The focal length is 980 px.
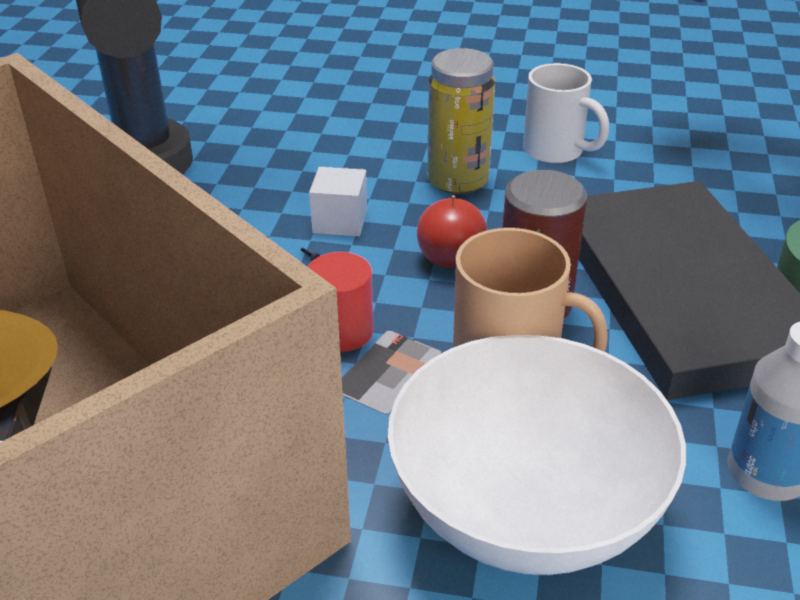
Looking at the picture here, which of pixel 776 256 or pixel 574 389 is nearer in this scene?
pixel 574 389

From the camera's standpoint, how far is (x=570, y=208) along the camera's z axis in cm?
77.0

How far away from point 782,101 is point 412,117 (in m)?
0.441

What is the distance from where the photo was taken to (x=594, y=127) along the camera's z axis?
111.6 cm

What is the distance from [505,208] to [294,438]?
311 mm

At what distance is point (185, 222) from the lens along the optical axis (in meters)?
0.618

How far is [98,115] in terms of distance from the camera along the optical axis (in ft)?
2.247

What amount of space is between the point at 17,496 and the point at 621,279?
551mm

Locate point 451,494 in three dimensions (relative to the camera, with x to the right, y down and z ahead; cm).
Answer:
(3.6, 13.7, 69.0)

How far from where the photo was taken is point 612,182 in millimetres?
1024

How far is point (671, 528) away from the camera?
676 millimetres

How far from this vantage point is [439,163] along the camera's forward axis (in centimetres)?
98.8

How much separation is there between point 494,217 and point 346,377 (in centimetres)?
26.9

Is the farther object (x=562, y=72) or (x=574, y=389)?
(x=562, y=72)

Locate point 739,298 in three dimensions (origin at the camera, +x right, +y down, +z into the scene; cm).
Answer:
(28.6, -0.1, 82.3)

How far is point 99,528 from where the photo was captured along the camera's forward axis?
1.625ft

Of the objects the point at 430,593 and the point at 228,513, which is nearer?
the point at 228,513
